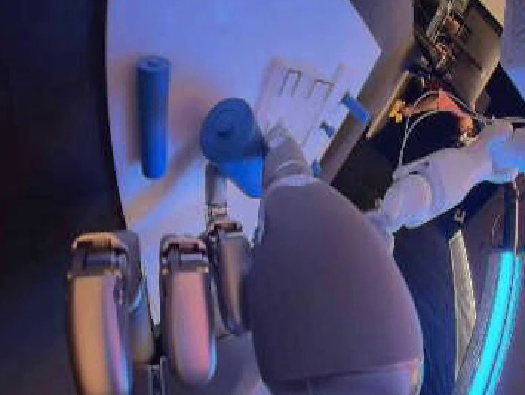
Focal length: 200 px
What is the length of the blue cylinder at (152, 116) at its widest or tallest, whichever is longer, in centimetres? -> around 4.8cm
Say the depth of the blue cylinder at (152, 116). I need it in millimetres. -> Close to 75mm.
